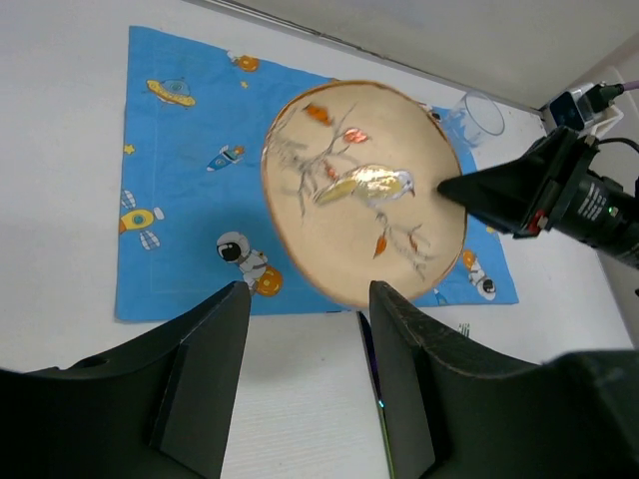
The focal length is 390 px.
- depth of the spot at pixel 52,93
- 391 mm
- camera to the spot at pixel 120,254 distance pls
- 364 mm
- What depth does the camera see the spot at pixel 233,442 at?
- 349 mm
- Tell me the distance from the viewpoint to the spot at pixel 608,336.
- 688 mm
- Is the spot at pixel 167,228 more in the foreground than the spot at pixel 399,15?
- Yes
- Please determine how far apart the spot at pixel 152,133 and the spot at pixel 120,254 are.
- 144 mm
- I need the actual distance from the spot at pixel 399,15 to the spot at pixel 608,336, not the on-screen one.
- 665 mm
